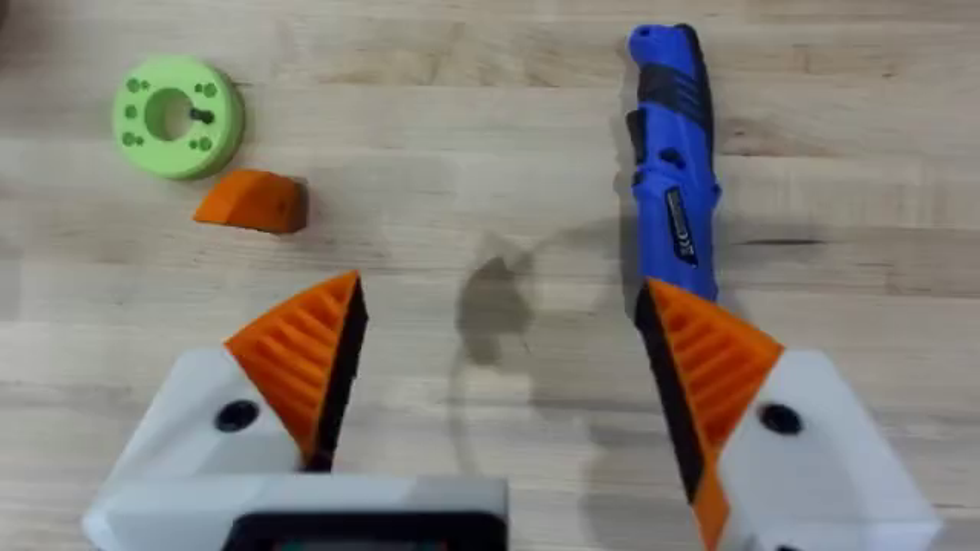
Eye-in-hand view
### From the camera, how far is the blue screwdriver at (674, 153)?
35.2 centimeters.

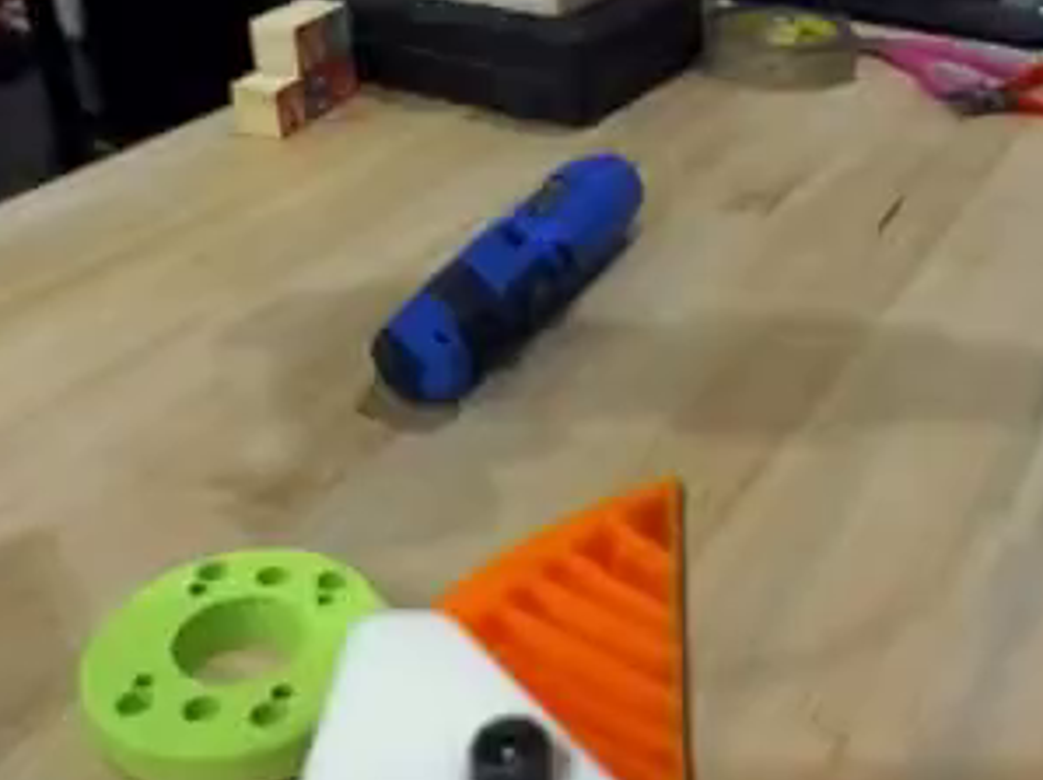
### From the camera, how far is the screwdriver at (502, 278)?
54.2 centimeters.

